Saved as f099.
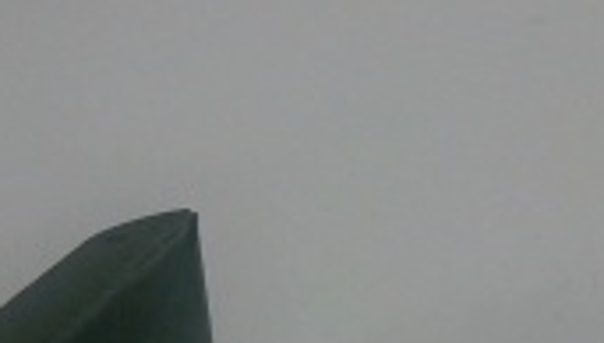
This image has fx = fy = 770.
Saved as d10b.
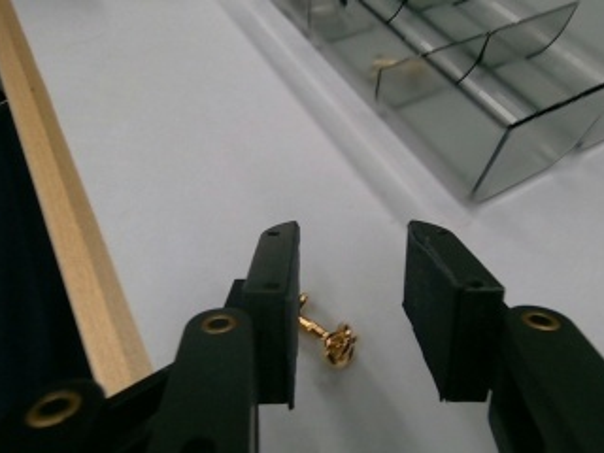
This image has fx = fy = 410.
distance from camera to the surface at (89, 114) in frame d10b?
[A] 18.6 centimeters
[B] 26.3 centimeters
A
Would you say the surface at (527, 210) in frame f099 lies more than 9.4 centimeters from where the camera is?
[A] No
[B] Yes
B
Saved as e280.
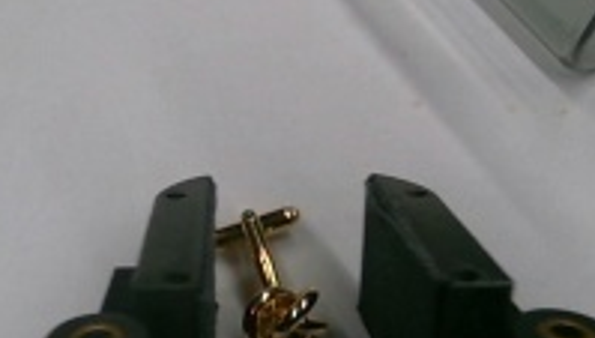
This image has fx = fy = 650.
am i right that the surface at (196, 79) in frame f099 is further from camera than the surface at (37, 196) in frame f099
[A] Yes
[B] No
A
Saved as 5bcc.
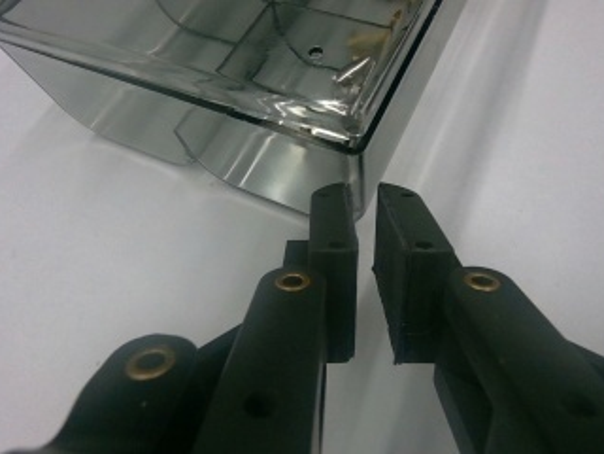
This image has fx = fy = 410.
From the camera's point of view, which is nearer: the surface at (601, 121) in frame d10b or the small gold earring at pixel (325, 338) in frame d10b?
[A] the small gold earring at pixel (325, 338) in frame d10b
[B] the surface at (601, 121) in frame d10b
A
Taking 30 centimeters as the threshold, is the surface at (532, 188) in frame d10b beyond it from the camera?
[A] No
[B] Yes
A
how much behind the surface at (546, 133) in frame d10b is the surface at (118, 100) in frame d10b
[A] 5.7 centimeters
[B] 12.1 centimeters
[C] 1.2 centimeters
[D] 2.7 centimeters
A
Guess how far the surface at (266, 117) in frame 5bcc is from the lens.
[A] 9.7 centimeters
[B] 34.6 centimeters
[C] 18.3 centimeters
A
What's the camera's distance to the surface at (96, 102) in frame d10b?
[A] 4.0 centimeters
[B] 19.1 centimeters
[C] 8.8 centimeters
B
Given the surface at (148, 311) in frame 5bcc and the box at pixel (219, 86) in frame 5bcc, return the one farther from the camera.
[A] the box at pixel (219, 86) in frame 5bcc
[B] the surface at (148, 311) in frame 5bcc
B
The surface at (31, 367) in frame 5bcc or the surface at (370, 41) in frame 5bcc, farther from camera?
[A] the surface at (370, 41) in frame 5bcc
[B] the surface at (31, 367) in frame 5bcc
A
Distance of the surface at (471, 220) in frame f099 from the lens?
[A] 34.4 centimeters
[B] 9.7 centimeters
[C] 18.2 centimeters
C
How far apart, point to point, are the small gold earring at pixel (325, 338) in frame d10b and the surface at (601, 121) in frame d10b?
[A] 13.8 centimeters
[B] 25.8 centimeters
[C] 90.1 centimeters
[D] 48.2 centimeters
A
